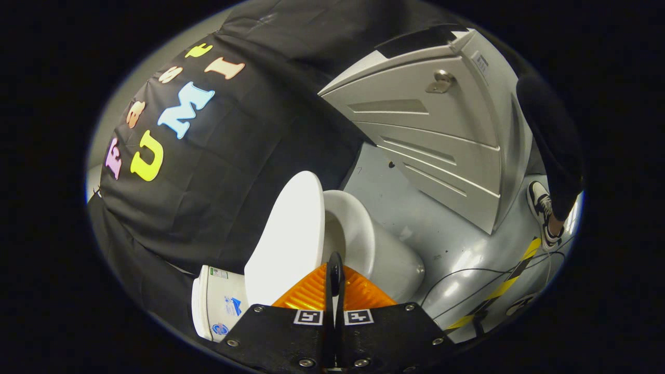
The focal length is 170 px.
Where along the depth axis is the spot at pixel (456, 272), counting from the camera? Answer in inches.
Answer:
16.4 inches
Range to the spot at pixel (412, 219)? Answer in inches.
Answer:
26.3 inches
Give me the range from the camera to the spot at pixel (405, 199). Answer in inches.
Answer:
29.1 inches
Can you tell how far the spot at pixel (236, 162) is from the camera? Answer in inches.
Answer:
33.3 inches
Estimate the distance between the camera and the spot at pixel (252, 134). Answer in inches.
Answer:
33.5 inches
